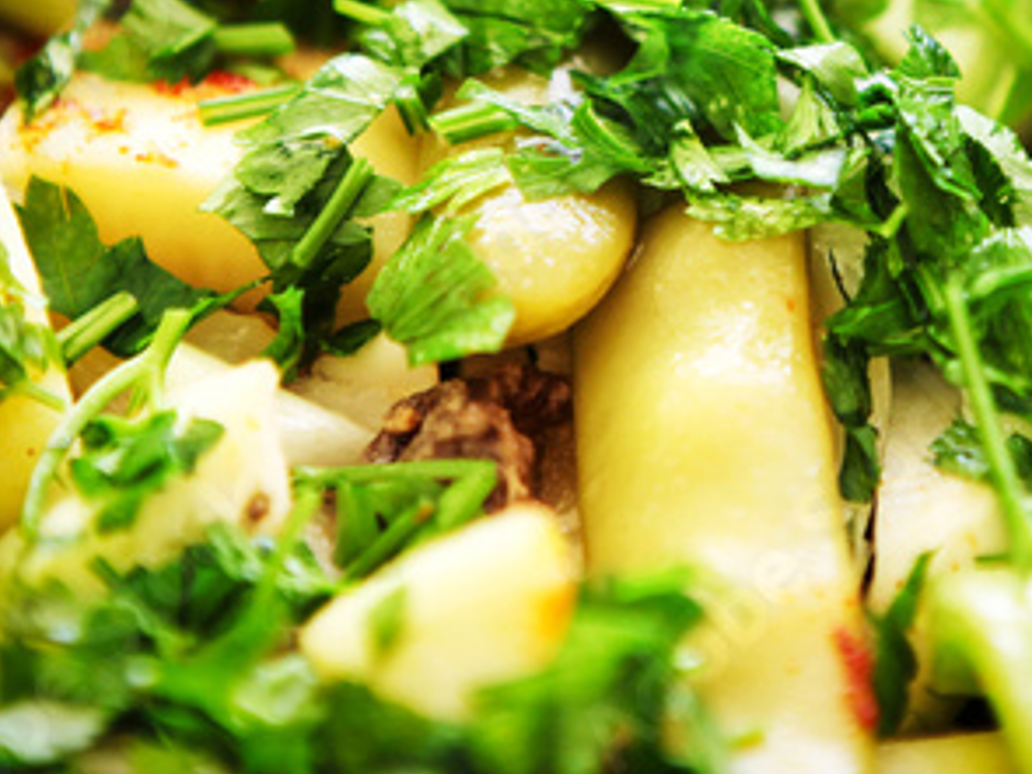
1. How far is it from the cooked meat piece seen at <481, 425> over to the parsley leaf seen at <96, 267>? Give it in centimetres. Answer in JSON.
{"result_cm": 4}
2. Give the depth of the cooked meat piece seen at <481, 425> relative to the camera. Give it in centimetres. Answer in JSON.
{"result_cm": 18}
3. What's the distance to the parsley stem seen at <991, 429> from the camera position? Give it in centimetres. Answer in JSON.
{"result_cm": 18}
